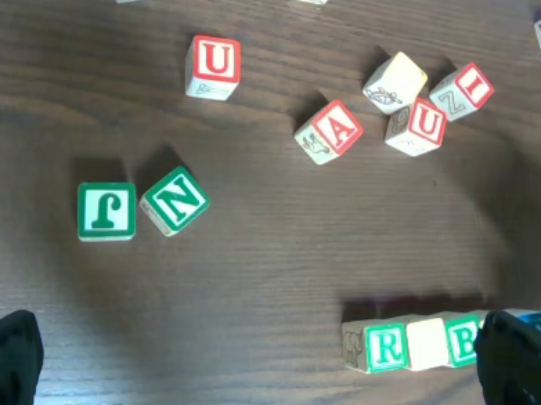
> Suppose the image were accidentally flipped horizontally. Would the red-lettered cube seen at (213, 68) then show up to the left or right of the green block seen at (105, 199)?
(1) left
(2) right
1
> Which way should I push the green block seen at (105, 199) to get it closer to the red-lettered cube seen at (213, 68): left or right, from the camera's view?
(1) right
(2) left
1
